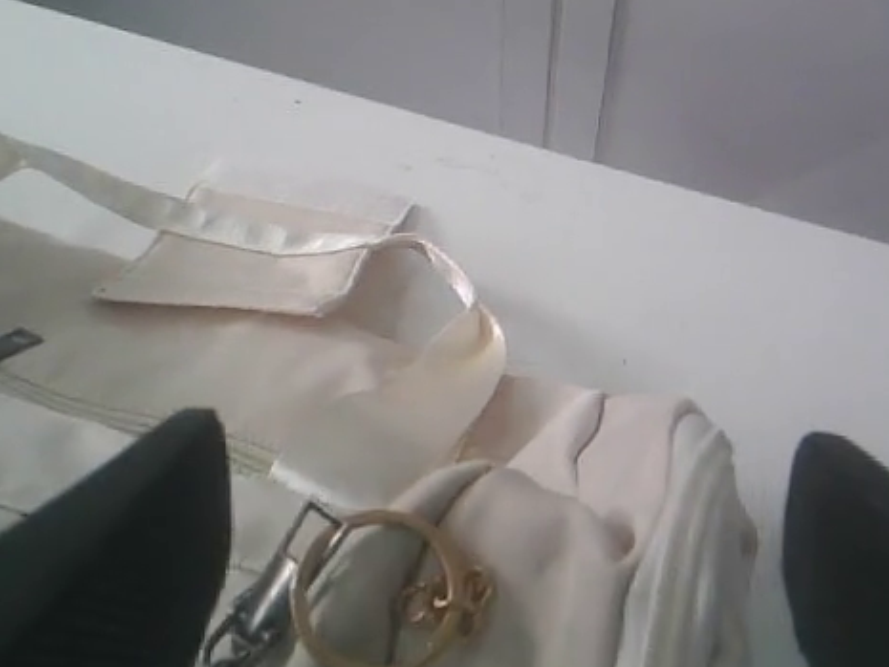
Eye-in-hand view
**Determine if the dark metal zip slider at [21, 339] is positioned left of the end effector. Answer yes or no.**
yes

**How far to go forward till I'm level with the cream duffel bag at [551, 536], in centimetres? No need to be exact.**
about 5 centimetres

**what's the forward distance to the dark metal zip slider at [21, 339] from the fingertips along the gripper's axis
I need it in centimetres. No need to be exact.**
about 23 centimetres

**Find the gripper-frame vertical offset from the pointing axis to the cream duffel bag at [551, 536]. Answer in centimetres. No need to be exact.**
4 centimetres down

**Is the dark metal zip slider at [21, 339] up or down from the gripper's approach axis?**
down

